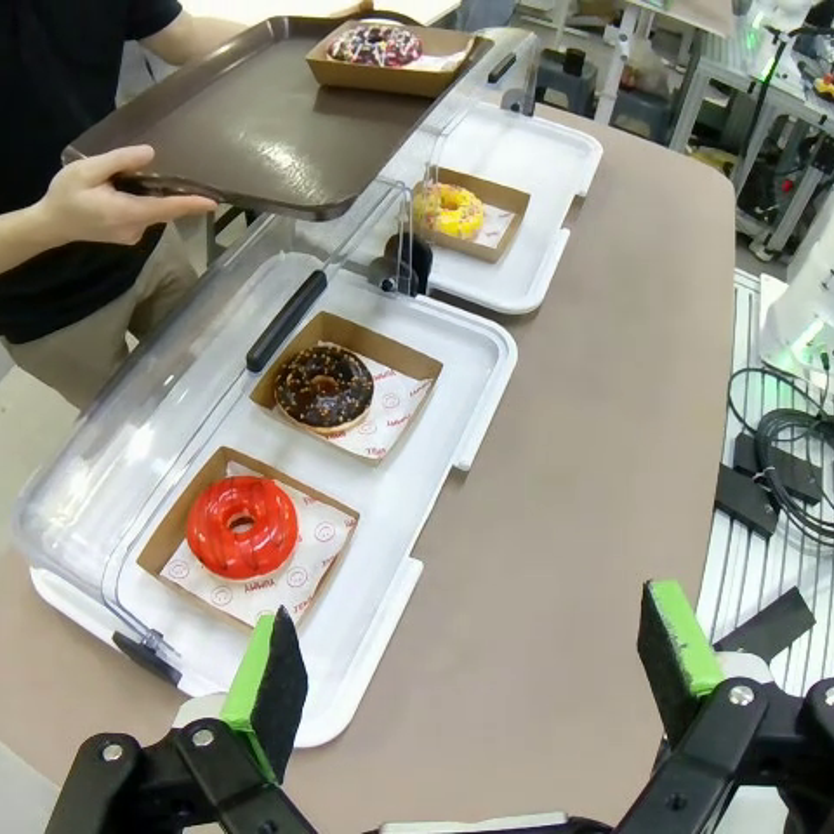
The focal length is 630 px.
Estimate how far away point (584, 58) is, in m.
2.352
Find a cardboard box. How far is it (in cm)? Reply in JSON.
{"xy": [442, 42], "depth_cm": 56.8}
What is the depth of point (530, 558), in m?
0.540
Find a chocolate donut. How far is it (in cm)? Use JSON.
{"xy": [322, 386], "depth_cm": 58.6}
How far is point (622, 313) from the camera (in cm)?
72.3
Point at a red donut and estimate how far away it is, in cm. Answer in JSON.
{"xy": [242, 529], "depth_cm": 49.8}
